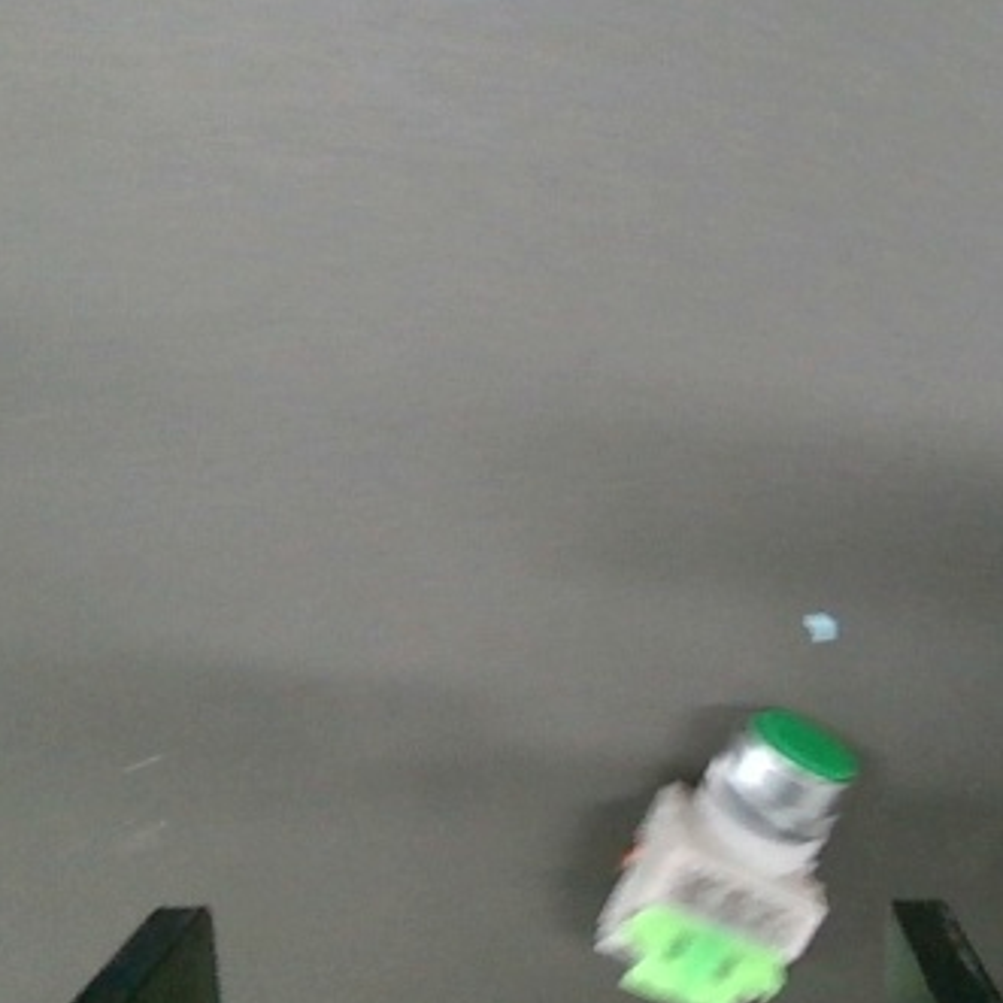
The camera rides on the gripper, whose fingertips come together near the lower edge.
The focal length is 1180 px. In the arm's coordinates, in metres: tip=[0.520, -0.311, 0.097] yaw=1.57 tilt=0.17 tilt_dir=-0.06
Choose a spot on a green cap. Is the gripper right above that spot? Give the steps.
Green cap: pixel (786, 731)
Spot straight below the gripper: (588, 696)
Offset right in the picture ≈ 0.043 m
Offset up in the picture ≈ -0.005 m
Picture right, in the arm's axes = (cos(yaw), sin(yaw)) = (cos(1.57), sin(1.57)) = (0.001, 1.000)
Picture up, in the arm's axes = (-sin(yaw), cos(yaw)) = (-1.000, 0.001)
Move = offset right × picture right + offset up × picture up = 0.043 × (0.001, 1.000) + (-0.005) × (-1.000, 0.001) = (0.005, 0.043) m
Goal = tip + move = (0.520, -0.311) + (0.005, 0.043) = (0.525, -0.268) m
Distance to move = √(0.005² + 0.043²) = 0.043 m
Lined up (within 0.02 m)? 0.043 ≥ 0.02, so no
